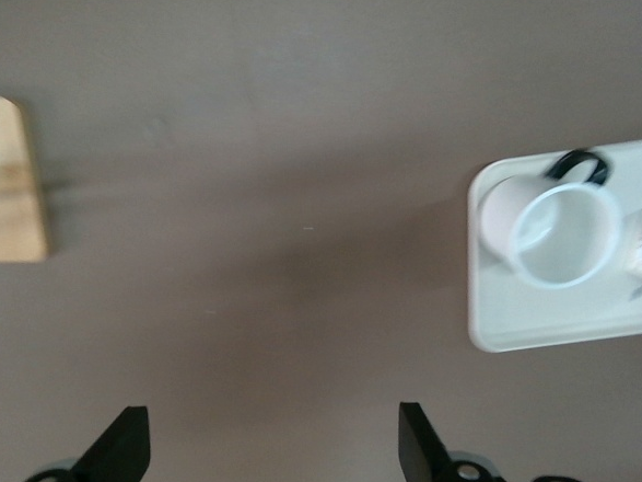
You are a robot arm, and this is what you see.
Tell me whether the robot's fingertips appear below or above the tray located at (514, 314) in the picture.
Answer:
Below.
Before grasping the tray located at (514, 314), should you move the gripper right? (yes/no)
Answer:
Yes.
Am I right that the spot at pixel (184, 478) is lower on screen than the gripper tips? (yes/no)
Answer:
Yes.
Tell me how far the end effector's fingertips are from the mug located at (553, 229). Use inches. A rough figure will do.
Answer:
About 16 in.
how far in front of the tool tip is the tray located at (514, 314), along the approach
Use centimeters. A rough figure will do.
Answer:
About 32 cm.
